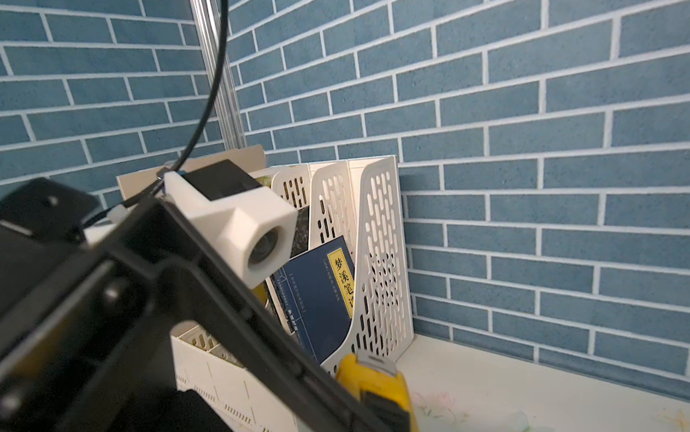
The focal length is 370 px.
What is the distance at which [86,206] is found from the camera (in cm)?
9.3

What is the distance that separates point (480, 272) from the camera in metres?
0.550

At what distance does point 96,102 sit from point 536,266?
0.718 metres

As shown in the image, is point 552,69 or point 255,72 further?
point 255,72

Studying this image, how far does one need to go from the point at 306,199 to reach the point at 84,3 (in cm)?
46.0

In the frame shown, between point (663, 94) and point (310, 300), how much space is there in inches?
16.59

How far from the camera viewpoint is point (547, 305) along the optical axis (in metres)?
0.505

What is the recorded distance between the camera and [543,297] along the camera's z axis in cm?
50.6

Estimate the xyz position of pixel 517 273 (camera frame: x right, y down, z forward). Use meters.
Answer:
(0.235, 0.077, 0.518)

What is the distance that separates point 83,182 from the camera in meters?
0.590

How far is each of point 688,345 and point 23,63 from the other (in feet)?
3.037

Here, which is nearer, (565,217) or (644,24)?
(644,24)

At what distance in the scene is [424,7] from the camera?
511 millimetres

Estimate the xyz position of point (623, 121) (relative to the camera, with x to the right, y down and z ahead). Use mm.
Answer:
(291, -90, 418)

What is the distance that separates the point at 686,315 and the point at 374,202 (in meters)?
0.363

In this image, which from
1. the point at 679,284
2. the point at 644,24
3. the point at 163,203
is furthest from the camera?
the point at 679,284

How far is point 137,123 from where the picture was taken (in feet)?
2.172

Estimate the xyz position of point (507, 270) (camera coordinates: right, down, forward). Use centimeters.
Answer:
(22.5, 7.5, 52.6)

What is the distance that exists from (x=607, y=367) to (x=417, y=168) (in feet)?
1.143

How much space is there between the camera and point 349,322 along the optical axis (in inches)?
19.60

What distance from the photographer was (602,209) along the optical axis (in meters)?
0.445

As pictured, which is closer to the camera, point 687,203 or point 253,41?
point 687,203

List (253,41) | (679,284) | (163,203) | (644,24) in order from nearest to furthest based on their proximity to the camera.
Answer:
(163,203) < (644,24) < (679,284) < (253,41)
